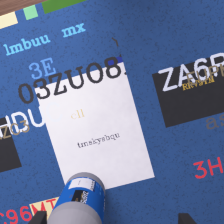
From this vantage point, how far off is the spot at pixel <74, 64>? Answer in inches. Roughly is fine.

10in, roughly.

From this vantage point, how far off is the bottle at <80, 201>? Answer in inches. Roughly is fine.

8in, roughly.

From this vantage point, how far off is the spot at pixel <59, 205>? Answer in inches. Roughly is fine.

8in, roughly.

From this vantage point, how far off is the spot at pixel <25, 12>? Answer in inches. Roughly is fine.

10in, roughly.

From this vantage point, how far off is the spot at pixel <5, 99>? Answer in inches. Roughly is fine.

10in, roughly.

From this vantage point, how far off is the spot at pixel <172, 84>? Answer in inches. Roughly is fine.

10in, roughly.

